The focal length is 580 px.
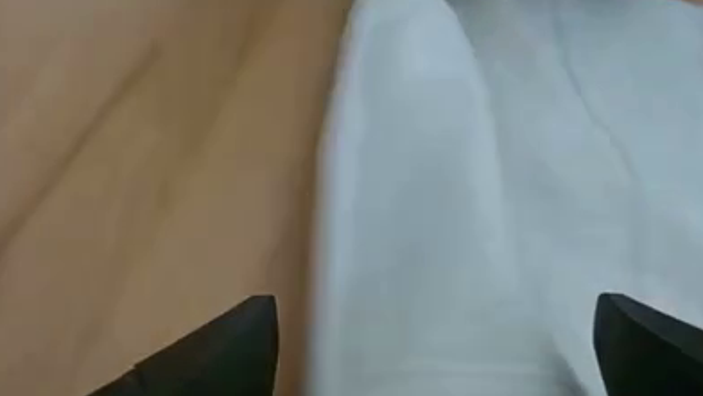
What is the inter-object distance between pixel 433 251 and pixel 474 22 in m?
0.111

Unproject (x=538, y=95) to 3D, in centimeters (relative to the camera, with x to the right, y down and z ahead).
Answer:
(6.6, -3.6, 20.3)

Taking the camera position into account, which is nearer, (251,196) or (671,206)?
(251,196)

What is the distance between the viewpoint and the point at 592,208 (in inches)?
7.07

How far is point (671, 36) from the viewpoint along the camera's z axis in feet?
0.797

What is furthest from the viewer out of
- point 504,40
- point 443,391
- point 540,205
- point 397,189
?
point 504,40

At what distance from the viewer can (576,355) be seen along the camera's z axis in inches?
5.69

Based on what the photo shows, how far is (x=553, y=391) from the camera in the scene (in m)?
0.128

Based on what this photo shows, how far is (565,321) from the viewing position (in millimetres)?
151

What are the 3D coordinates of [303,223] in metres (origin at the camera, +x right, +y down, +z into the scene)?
(-0.012, 0.006, 0.149)

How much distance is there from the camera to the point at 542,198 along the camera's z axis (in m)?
0.178

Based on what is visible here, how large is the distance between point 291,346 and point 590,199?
11.0 centimetres

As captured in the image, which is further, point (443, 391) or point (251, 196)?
point (251, 196)

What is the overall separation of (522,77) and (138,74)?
0.127 metres

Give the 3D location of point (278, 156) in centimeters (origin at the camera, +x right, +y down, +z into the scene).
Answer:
(-1.9, -1.1, 16.0)

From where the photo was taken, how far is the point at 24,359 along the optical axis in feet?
0.366

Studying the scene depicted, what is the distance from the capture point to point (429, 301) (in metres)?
0.134

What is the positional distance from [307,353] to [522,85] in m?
0.127

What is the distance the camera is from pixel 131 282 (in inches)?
5.00

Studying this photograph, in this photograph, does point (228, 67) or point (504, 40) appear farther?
point (504, 40)

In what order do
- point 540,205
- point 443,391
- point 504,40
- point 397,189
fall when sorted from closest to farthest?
point 443,391 → point 397,189 → point 540,205 → point 504,40
